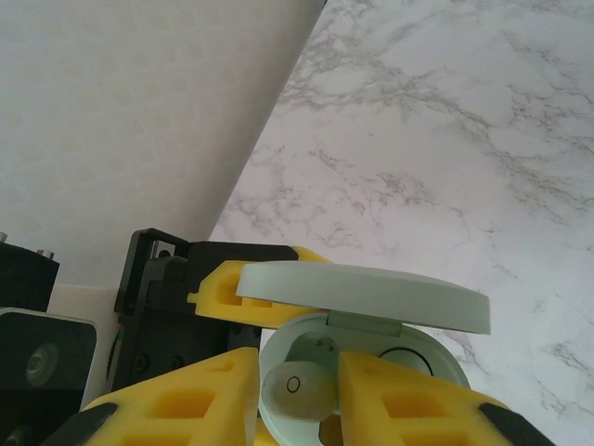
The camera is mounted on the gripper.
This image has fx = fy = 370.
In this image, the depth of point (386, 390) is roughly 3 in.
The z-distance from the camera to point (124, 102) is 23 in.
Measured from the camera, point (306, 110) is 25 in away.
The range from the camera to point (428, 392) is 3 in.
The distance between the camera and point (393, 373) comes out to 3 in.
Point (486, 17) lies at roughly 19 in from the camera.
The segment joining point (124, 102) and point (393, 373) has a length of 24 in.
The z-distance from the camera to point (534, 187) is 15 in.
